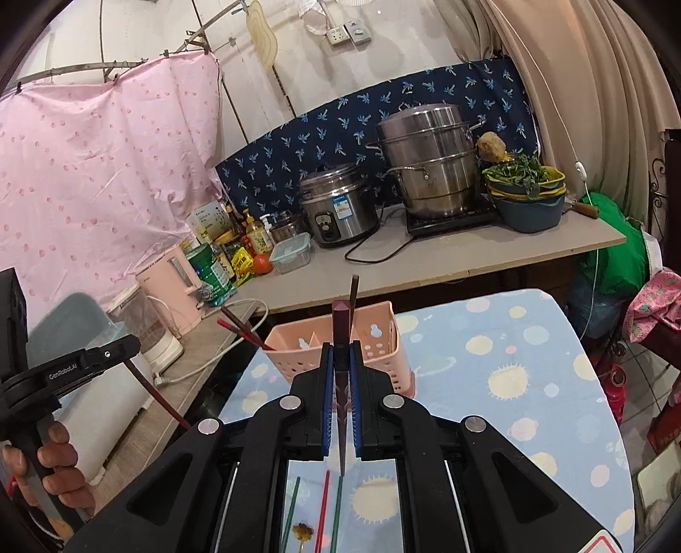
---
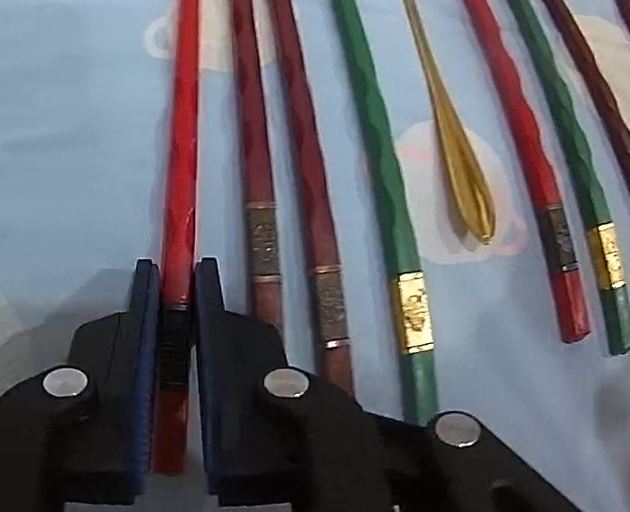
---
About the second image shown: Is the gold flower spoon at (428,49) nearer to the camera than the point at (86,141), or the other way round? the point at (86,141)
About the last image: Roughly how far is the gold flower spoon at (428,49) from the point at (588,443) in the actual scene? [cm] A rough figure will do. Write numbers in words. thirteen centimetres
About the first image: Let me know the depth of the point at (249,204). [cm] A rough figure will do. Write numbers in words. one hundred twenty-three centimetres
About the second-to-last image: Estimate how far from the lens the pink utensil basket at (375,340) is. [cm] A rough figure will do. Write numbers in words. thirty-eight centimetres
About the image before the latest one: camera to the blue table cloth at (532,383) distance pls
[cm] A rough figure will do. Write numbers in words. twenty-eight centimetres
